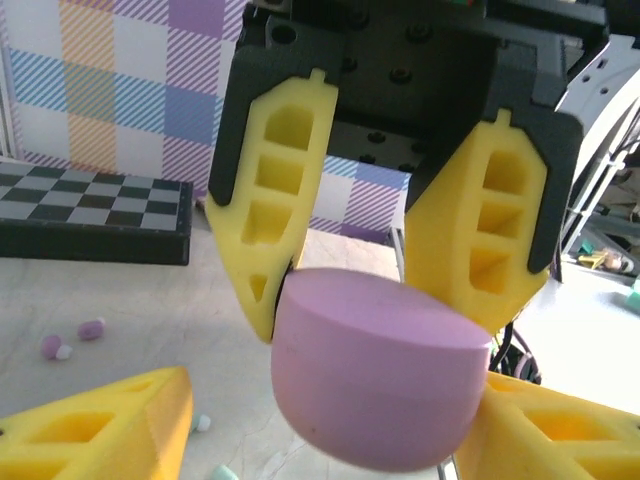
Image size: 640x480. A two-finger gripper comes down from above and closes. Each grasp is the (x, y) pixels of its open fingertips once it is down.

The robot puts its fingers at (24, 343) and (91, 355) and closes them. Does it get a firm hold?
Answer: Yes

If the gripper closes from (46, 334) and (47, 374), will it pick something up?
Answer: Yes

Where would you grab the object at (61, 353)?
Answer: [[40, 371], [66, 333]]

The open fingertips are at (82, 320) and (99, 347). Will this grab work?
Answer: Yes

